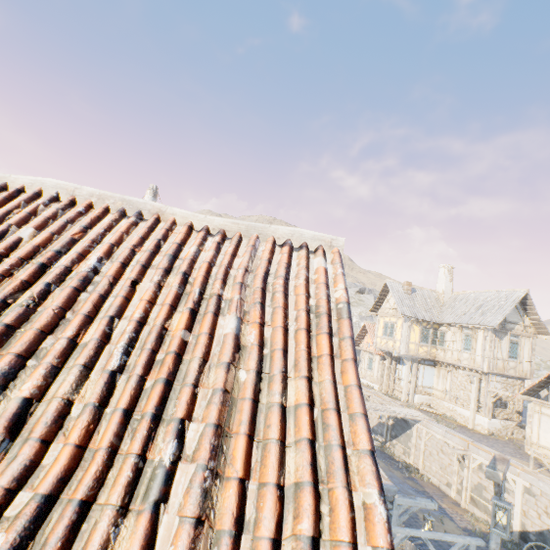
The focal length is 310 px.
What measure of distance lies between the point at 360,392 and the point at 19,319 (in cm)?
237

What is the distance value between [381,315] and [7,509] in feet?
97.2

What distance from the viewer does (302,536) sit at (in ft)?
4.76

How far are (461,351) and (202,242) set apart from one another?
2569 centimetres

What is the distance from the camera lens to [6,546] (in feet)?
4.03

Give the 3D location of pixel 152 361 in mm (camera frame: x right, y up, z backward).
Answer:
(-811, -574, -2046)

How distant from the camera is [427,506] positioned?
11.0 metres

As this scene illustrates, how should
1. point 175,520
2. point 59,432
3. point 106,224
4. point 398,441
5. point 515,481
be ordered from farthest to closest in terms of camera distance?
point 398,441 → point 515,481 → point 106,224 → point 59,432 → point 175,520

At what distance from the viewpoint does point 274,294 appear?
2.81 meters

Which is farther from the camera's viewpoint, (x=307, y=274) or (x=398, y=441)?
(x=398, y=441)

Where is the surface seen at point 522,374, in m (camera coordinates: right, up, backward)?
(17.17, -6.93, -22.14)

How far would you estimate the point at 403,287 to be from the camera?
90.3 ft

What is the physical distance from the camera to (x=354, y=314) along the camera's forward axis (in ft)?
218

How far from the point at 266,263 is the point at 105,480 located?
6.84ft

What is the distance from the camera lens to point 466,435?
1956 cm

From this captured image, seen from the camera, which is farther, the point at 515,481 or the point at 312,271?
the point at 515,481

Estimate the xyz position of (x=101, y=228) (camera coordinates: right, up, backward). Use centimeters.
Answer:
(-171, 45, -305)

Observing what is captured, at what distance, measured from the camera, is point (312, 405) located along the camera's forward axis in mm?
2016

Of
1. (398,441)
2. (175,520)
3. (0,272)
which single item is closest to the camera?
(175,520)

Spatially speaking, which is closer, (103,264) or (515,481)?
(103,264)

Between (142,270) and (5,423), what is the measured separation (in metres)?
1.40

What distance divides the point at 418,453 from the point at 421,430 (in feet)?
5.07

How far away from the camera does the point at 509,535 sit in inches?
223
